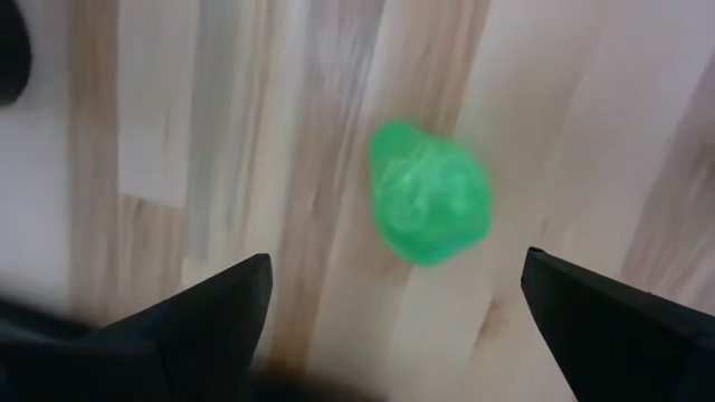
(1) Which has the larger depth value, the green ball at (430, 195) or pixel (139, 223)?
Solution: pixel (139, 223)
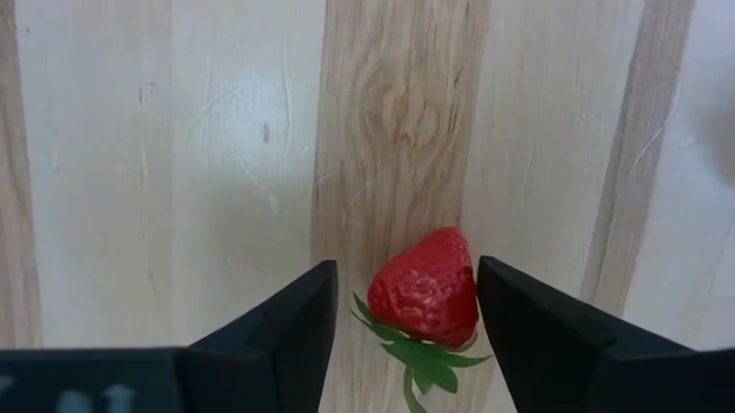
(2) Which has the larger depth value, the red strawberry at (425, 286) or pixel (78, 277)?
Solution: pixel (78, 277)
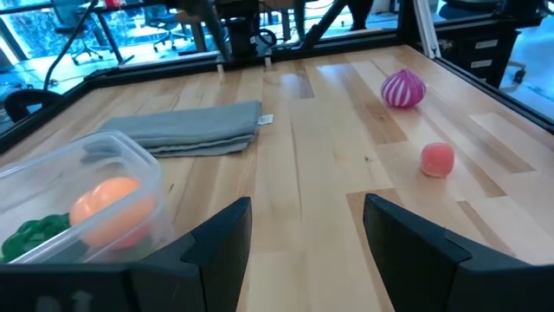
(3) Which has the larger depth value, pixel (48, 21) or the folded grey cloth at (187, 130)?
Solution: pixel (48, 21)
